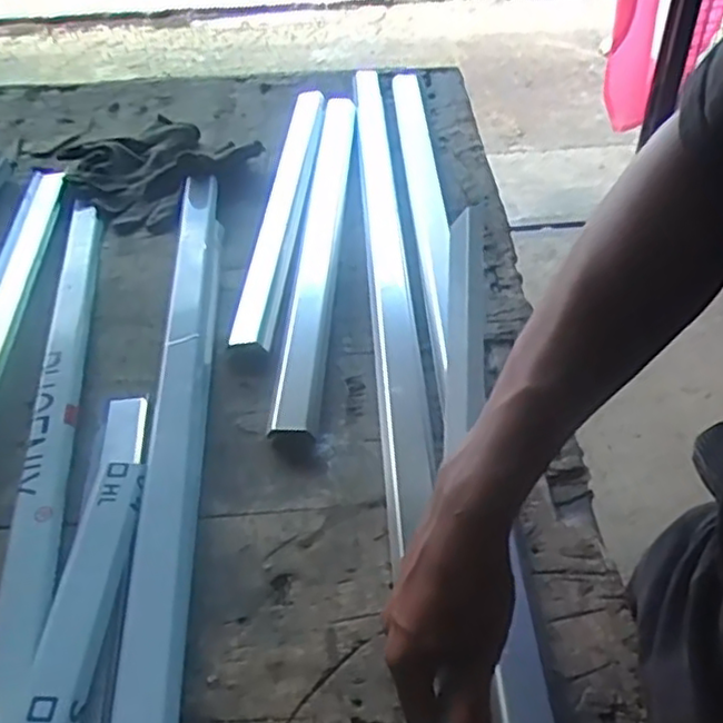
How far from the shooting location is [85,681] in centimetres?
49.4

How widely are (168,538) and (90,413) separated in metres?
0.17

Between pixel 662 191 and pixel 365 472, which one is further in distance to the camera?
pixel 365 472

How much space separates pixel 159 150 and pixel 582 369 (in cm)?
78.1

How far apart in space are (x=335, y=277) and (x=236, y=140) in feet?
1.07

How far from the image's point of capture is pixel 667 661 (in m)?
0.43

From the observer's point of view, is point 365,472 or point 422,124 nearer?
point 365,472

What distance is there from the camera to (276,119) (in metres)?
1.06

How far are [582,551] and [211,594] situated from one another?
277 mm

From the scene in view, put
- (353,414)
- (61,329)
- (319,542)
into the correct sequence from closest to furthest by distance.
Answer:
1. (319,542)
2. (353,414)
3. (61,329)

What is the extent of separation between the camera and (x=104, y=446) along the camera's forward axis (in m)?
0.66

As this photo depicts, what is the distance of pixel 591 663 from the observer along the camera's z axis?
1.644 ft

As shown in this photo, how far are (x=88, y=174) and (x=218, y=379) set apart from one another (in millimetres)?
427

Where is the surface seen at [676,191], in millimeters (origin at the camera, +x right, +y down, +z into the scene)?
(164, -88, 390)

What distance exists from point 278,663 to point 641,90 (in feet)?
6.57

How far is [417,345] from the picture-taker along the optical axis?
2.394 ft

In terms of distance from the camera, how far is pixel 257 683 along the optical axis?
50.1cm

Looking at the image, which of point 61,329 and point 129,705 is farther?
point 61,329

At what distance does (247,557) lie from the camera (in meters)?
0.57

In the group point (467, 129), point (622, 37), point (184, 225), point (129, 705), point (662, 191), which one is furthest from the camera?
point (622, 37)

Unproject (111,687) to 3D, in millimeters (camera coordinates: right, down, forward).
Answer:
(-165, 216, 495)

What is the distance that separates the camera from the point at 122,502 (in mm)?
598

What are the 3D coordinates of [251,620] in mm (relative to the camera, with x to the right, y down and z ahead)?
(-78, 184, 534)
